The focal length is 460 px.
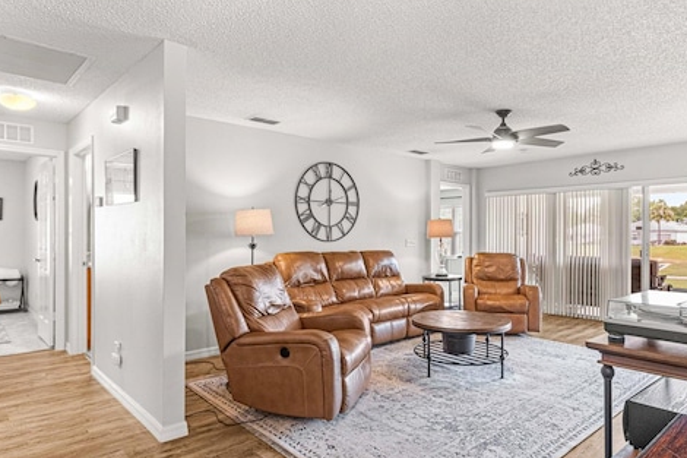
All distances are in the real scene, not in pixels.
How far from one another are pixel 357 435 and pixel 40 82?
3565mm

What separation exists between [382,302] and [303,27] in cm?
326

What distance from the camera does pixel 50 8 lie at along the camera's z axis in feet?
8.42

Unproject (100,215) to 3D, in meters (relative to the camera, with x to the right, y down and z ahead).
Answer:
(-2.01, -0.11, 3.99)

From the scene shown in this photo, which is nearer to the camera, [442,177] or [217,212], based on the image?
[217,212]

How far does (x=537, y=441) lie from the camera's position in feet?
8.76

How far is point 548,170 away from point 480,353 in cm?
374

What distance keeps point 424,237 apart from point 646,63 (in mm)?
4501

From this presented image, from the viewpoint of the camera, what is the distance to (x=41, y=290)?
227 inches

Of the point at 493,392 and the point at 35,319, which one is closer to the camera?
the point at 493,392

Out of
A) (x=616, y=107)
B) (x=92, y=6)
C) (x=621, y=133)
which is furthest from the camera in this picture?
(x=621, y=133)

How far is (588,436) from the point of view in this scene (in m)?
2.73

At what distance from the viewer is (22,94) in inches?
159

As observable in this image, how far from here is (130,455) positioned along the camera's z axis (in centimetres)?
271

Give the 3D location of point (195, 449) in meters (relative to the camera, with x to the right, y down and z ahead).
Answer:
(-0.86, 1.30, 2.75)

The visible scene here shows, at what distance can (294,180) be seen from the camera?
5.72 meters

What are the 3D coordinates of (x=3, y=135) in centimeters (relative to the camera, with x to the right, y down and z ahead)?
(-328, -91, 474)

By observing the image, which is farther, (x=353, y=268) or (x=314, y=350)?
(x=353, y=268)

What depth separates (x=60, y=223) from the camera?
5.08 m

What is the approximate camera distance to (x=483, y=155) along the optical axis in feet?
22.3

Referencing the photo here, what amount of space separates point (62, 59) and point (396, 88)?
94.2 inches

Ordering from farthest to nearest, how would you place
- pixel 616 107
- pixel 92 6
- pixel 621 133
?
pixel 621 133 → pixel 616 107 → pixel 92 6

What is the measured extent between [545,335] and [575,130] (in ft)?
8.07
